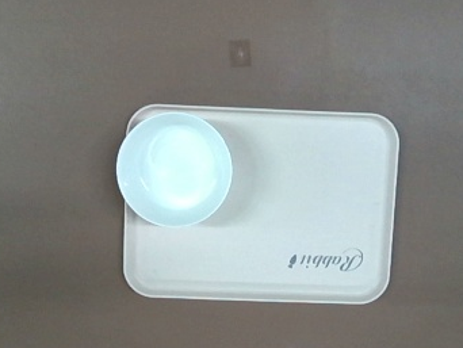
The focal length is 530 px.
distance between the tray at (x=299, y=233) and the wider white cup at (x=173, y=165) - 16.4 cm.
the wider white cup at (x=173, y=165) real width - 12.0 cm.
